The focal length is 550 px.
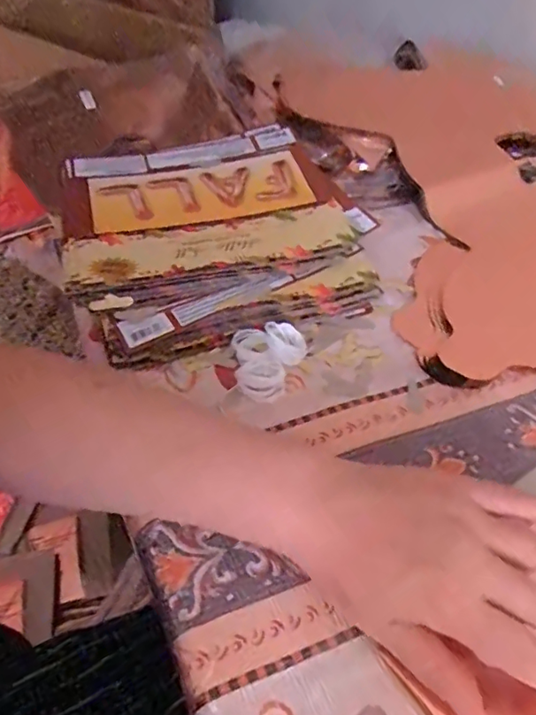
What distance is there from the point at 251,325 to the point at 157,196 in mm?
129

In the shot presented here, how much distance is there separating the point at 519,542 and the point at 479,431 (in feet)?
0.355

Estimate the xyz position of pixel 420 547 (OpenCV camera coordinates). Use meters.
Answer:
(0.069, 0.086, 0.249)

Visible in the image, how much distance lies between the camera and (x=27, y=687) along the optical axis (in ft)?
1.402

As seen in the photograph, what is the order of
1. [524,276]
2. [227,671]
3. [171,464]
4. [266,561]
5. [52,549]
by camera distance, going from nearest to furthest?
1. [227,671]
2. [266,561]
3. [171,464]
4. [524,276]
5. [52,549]

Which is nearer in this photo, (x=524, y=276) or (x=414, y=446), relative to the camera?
(x=414, y=446)

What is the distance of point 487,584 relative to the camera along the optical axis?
0.807 feet

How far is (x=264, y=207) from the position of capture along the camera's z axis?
0.425m

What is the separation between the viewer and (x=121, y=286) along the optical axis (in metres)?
0.367

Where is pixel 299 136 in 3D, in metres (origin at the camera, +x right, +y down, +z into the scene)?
(0.028, -0.196, 0.486)

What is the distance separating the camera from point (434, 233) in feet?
1.577

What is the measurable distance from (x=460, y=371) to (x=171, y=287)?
0.207 m

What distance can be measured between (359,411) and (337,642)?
140mm

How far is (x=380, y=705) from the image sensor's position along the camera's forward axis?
257 millimetres

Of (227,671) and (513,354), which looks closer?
(227,671)

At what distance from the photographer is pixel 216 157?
45.2 cm

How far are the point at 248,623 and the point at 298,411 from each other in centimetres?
13.2

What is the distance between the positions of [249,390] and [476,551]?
0.169 meters

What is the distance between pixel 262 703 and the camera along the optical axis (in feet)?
0.835

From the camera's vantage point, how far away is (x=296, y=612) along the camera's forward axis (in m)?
0.281

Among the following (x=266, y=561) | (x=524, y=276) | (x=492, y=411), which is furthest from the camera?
(x=524, y=276)

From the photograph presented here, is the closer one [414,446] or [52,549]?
[414,446]

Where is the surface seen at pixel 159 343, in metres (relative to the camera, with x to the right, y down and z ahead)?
(-0.073, -0.009, 0.368)
